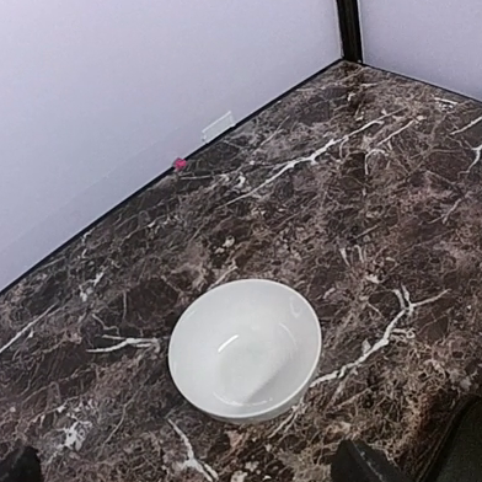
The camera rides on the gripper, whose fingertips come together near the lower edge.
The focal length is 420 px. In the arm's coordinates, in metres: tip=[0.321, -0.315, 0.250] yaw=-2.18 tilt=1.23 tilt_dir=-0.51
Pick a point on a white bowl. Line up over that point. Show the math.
White bowl: at (246, 342)
Going straight down, the gripper lands: below the image
Gap right in the image ≈ -0.005 m
Gap up in the image ≈ 0.167 m
Image right, in the arm's axes = (cos(yaw), sin(yaw)) = (cos(-2.18), sin(-2.18)) = (-0.572, -0.820)
Image up, in the arm's axes = (-sin(yaw), cos(yaw)) = (0.820, -0.572)
Move = gap right × image right + gap up × image up = -0.005 × (-0.572, -0.820) + 0.167 × (0.820, -0.572) = (0.140, -0.091) m
Target = tip + move = (0.321, -0.315) + (0.140, -0.091) = (0.461, -0.406) m
Length of the move = √(0.140² + (-0.091)²) = 0.167 m
Lined up before moving (within 0.02 m)? 0.167 ≥ 0.02, so no
